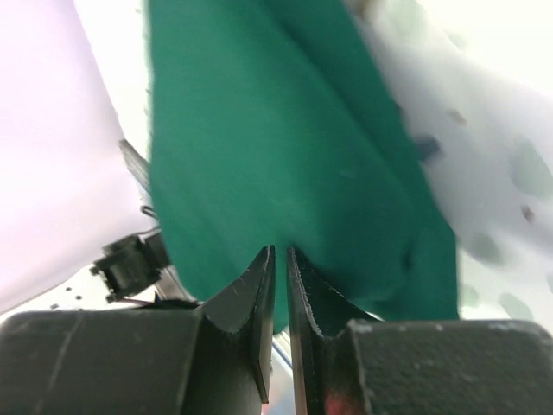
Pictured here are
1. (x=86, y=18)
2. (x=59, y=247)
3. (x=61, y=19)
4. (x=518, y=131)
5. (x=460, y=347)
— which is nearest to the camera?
(x=460, y=347)

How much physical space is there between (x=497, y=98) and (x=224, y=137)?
0.13 metres

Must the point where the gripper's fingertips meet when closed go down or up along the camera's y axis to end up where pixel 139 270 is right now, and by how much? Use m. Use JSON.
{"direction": "down", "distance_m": 0.069}

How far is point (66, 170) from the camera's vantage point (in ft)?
2.24

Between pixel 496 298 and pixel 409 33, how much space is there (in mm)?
120

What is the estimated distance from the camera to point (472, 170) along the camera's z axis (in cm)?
13.4

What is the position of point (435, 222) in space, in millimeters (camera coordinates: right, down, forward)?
(67, 4, 149)

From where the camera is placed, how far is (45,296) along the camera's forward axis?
45.7 cm

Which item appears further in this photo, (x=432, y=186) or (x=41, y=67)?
(x=41, y=67)

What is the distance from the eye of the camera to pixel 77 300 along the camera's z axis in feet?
1.55

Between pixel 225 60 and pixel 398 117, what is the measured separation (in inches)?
3.30

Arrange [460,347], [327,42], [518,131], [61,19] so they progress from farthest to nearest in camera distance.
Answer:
1. [61,19]
2. [327,42]
3. [518,131]
4. [460,347]

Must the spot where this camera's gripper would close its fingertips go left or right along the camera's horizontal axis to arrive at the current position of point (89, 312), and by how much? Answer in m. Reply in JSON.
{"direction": "left", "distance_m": 0.018}

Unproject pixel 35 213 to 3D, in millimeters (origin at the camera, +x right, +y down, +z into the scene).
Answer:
(-509, 0, 691)

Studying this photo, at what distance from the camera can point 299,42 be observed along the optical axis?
143 millimetres

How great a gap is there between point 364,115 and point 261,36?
0.180ft

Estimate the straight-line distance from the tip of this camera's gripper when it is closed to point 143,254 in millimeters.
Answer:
439

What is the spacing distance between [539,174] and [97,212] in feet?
2.76

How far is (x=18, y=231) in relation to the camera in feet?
2.26

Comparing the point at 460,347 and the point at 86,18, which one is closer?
the point at 460,347

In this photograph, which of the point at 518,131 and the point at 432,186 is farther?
the point at 432,186

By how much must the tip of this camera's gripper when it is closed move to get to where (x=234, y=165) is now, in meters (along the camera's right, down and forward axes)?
(-0.025, -0.044, 0.037)

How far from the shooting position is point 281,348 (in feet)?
1.48

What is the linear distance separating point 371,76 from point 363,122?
1.9 centimetres

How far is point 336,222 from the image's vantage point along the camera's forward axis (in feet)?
0.46

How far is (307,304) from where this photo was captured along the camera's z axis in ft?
0.28

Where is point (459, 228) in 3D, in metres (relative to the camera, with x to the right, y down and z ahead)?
(0.078, 0.007, 0.151)
